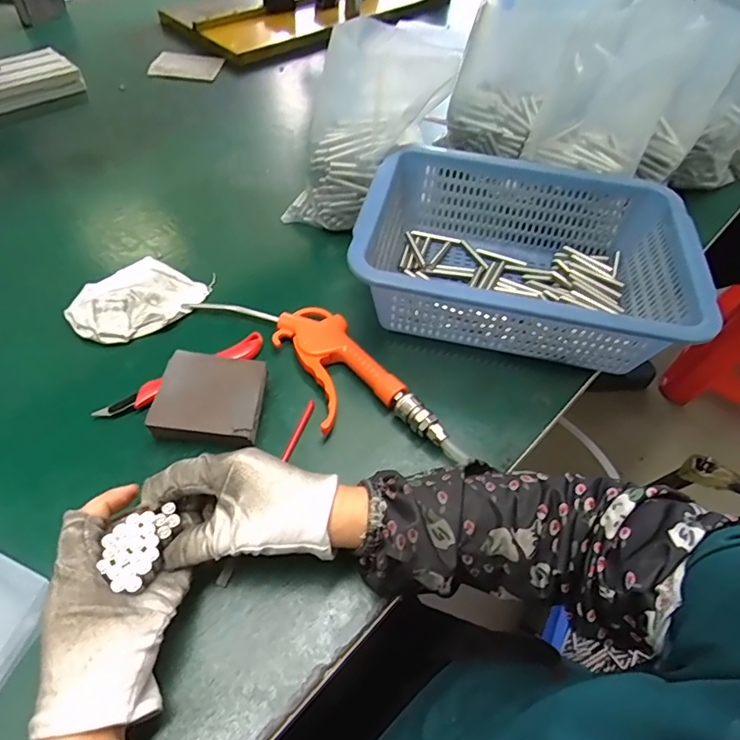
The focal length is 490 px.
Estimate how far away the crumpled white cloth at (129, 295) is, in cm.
48.0
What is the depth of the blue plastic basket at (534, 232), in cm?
47.8
